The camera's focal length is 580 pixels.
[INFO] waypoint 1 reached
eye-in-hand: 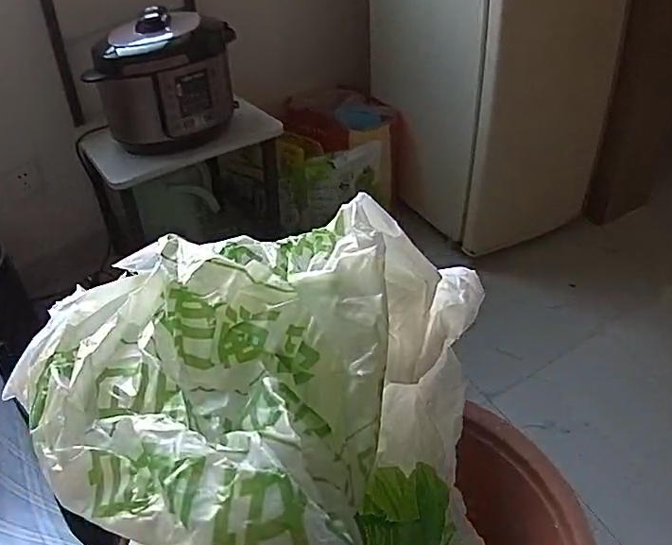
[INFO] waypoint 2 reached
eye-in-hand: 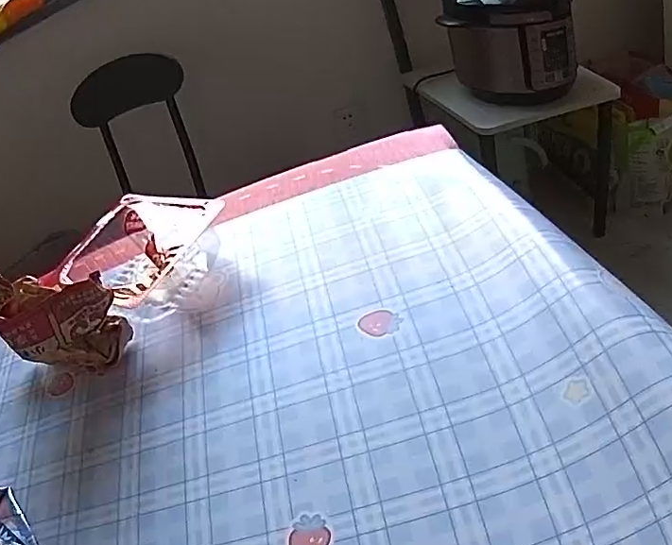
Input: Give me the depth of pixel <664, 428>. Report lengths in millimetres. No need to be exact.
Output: 257 millimeters
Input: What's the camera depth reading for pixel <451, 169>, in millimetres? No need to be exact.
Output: 502 millimeters
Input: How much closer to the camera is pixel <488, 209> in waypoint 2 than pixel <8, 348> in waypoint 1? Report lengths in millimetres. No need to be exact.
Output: 781 millimeters
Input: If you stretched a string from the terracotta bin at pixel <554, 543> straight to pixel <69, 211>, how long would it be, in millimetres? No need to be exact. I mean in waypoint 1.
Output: 1468 millimeters
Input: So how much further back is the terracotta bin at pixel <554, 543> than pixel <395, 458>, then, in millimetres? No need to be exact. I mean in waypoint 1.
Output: 175 millimeters
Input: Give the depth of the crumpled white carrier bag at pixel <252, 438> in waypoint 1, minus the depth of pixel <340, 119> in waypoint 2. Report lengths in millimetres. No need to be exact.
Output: -1365 millimeters
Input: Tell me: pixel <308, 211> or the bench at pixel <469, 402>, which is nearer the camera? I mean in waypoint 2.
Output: the bench at pixel <469, 402>
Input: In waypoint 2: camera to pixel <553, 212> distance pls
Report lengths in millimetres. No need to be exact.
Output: 1531 millimeters
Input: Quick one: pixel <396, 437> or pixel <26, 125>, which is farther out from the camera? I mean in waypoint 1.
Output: pixel <26, 125>
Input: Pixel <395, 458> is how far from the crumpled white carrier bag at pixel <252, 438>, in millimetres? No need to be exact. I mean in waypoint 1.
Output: 31 millimeters
